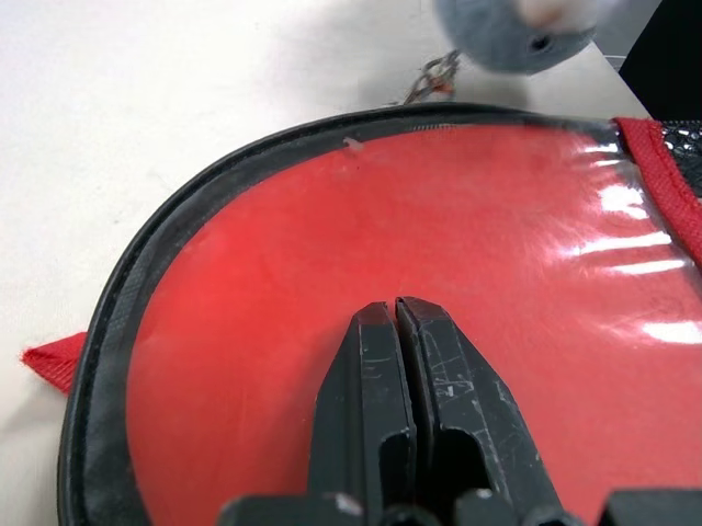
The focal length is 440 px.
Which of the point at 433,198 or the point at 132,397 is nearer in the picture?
the point at 132,397

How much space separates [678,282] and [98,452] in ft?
0.49

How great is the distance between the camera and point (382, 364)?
0.231 ft

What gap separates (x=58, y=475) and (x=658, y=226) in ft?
0.54

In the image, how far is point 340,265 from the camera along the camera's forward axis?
0.12 metres

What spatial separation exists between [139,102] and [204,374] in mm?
157

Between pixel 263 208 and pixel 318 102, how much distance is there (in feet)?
0.27

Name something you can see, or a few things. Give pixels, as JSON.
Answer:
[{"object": "small chain", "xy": [430, 76]}]

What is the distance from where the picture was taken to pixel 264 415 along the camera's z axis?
0.10m

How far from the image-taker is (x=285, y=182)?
0.14 meters

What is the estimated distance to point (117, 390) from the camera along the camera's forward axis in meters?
0.10

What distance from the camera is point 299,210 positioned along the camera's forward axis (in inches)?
5.10

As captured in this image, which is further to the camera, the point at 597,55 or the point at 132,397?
the point at 597,55

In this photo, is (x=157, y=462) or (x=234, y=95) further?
(x=234, y=95)

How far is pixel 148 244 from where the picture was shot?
4.72 inches

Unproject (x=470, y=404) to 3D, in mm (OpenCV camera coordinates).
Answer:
(17, 21, 63)

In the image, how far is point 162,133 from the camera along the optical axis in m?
0.18

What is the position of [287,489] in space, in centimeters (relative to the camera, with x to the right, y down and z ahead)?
(-1.3, 4.6, 8.9)
